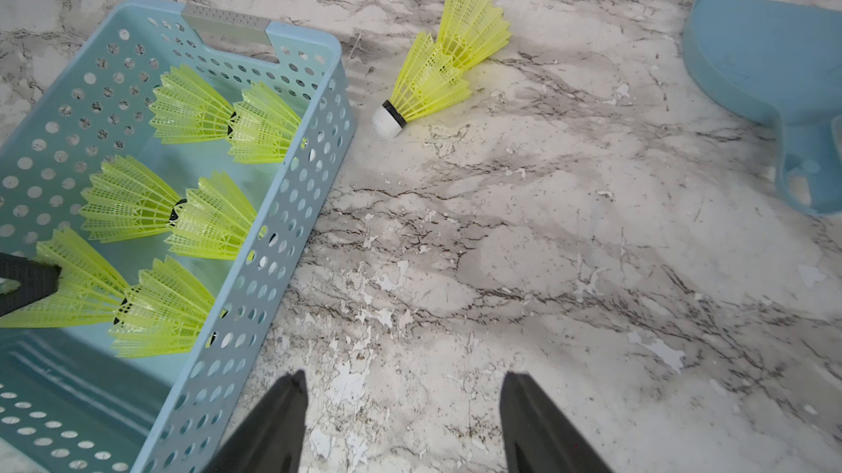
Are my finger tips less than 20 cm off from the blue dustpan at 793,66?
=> no
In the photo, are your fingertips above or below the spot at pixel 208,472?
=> above
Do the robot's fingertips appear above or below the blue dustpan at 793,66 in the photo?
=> below
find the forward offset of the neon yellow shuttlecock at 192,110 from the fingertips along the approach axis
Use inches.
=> 8.8 in
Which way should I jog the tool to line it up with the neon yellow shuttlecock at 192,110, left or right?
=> left
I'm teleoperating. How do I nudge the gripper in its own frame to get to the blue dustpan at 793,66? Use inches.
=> right by 12.3 in; up by 1.9 in; forward by 9.2 in
